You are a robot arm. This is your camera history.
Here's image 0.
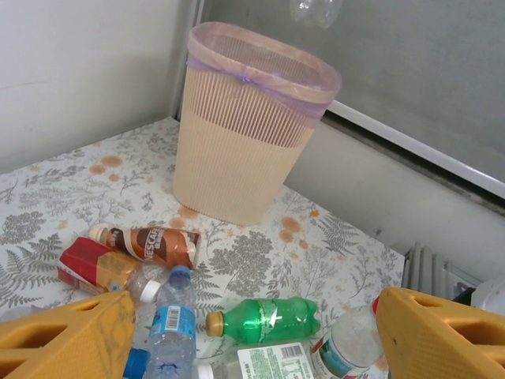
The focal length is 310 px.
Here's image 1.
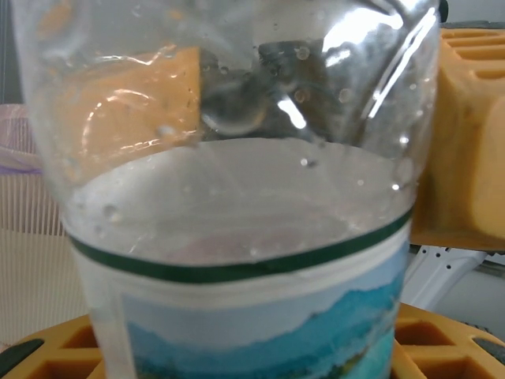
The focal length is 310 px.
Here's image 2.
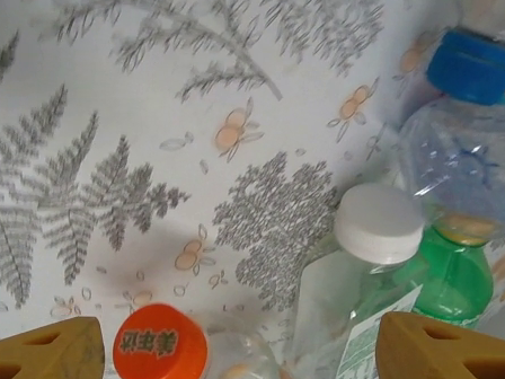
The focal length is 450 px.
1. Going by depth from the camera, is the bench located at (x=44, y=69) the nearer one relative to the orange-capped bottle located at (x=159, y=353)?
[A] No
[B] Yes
B
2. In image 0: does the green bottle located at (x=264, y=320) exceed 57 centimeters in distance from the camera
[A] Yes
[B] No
B
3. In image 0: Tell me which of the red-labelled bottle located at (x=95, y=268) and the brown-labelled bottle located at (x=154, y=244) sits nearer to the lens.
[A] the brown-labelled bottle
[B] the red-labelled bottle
B
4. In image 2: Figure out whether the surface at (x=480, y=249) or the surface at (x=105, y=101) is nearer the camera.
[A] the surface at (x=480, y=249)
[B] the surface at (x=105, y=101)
B
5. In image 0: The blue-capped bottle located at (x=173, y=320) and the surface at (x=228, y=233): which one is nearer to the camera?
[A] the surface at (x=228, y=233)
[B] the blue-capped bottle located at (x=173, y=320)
B
